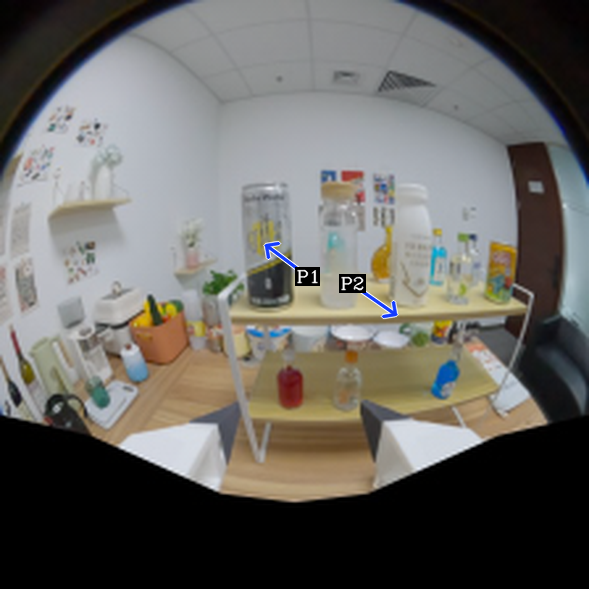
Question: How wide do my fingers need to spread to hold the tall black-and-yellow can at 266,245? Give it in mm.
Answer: 49

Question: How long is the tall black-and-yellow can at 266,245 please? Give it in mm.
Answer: 133

